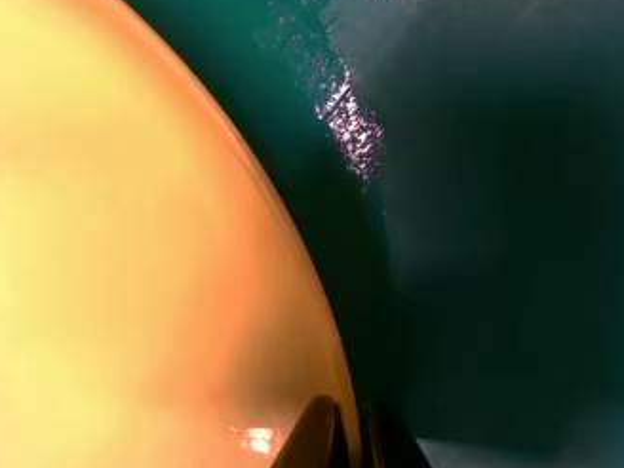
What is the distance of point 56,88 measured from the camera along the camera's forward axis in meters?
0.10

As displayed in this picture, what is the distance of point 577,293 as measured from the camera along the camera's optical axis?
0.294 feet

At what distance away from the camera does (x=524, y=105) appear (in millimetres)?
85

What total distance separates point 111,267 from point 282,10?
0.165ft

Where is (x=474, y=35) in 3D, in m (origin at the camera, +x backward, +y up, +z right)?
(-0.085, 0.028, 0.023)

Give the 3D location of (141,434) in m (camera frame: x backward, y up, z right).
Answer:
(-0.110, -0.035, -0.029)

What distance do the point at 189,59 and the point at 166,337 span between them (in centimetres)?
4.6

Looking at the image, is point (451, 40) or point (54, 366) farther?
point (54, 366)

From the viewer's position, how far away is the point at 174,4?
9.4 centimetres

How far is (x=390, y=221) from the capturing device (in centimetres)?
9.4

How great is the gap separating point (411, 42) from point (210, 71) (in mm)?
31

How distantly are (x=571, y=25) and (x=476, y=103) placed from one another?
0.02 metres

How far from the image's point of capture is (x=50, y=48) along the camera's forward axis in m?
0.10

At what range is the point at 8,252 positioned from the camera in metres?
0.11

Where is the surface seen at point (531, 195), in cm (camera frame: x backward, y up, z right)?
(-8.8, 0.6, 3.2)

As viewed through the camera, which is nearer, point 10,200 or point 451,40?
point 451,40

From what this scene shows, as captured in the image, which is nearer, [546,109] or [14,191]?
[546,109]

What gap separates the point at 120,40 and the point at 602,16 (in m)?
0.07

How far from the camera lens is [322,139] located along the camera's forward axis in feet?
0.31

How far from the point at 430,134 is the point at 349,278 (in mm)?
26

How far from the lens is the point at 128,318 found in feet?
0.35
